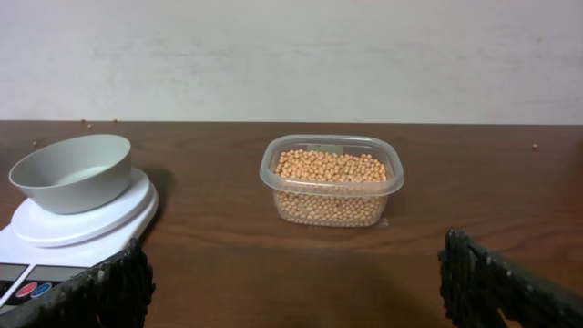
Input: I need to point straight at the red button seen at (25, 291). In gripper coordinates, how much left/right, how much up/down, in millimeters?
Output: Left: 240 millimeters and down: 146 millimeters
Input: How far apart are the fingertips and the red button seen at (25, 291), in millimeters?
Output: 305 millimeters
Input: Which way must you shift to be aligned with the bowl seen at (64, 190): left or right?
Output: Left
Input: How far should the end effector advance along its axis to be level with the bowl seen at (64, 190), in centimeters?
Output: 18.1 centimeters
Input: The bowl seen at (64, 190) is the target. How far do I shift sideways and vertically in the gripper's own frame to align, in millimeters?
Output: Left: 226 millimeters and down: 77 millimeters
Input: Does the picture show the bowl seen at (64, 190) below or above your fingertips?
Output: Above
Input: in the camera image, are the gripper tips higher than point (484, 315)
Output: Yes
